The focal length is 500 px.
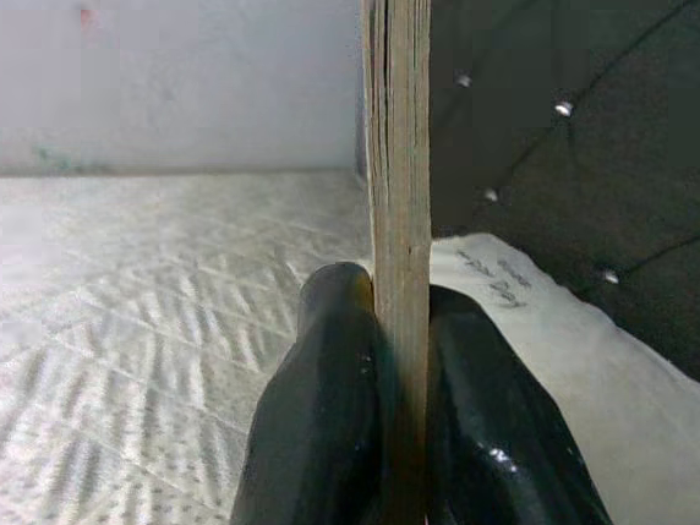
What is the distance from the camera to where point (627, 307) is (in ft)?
2.032

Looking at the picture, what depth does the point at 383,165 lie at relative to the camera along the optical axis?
0.079 metres

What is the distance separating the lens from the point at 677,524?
371 millimetres

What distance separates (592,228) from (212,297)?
0.597 metres

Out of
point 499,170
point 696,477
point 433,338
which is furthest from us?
point 499,170

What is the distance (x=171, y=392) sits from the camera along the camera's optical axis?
0.638 meters

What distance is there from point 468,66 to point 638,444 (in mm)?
718

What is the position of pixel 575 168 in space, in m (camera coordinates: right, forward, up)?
(0.315, 0.685, 0.131)

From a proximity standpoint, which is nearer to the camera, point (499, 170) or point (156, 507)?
point (156, 507)

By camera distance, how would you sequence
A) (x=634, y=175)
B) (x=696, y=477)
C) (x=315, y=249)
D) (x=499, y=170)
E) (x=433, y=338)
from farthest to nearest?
1. (x=315, y=249)
2. (x=499, y=170)
3. (x=634, y=175)
4. (x=696, y=477)
5. (x=433, y=338)

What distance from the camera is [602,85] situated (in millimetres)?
636

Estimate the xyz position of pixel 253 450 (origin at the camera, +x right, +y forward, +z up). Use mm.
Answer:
(-12, 61, -23)

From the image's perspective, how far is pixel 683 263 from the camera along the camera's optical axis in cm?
54.5

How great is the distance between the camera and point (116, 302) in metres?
0.806

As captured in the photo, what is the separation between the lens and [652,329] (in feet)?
1.920

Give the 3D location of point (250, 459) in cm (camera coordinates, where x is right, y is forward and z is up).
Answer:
(-1.2, 6.1, -2.4)

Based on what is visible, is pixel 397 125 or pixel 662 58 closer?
pixel 397 125

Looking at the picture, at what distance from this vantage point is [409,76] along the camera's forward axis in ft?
0.257

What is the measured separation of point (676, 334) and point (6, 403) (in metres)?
0.791

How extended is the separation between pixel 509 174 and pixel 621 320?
30.5cm

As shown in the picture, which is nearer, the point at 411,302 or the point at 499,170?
the point at 411,302

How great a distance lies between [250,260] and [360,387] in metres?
0.927

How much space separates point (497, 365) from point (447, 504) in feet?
0.064
